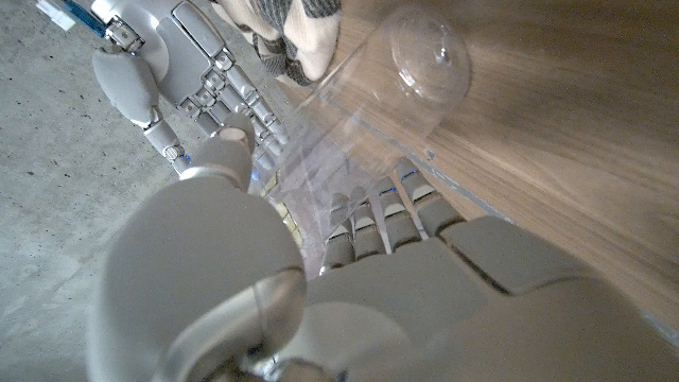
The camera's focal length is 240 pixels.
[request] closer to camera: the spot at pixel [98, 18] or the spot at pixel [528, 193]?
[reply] When the spot at pixel [98, 18] and the spot at pixel [528, 193] are compared by distance to the camera, the closer is the spot at pixel [528, 193].
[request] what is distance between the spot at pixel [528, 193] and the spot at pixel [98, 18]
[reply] distance from the spot at pixel [528, 193] to the spot at pixel [98, 18] is roughly 15.0 inches
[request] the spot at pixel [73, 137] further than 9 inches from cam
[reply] Yep
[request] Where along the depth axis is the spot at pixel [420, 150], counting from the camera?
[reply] Measured from the camera, the spot at pixel [420, 150] is 10.4 inches away.
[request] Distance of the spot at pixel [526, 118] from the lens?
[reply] In this image, the depth of the spot at pixel [526, 118] is roughly 5.2 inches.
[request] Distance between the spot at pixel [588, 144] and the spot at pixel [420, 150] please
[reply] Taking depth into account, the spot at pixel [588, 144] and the spot at pixel [420, 150] are 6.1 inches apart.
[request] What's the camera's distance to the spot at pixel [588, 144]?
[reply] The spot at pixel [588, 144] is at a depth of 4.5 inches.
